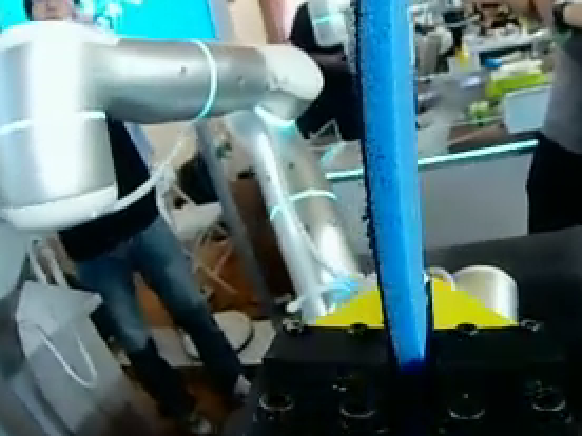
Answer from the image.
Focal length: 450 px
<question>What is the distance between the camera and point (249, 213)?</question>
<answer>Approximately 2068 millimetres</answer>
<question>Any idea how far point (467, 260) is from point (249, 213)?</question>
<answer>Approximately 1367 millimetres</answer>
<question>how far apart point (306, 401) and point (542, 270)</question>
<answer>Approximately 744 millimetres</answer>
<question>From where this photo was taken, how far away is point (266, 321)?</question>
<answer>Approximately 2080 millimetres</answer>
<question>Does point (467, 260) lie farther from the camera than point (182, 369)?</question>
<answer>No</answer>
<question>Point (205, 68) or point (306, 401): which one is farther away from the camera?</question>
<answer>Point (205, 68)</answer>
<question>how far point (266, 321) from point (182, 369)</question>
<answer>Approximately 473 millimetres</answer>
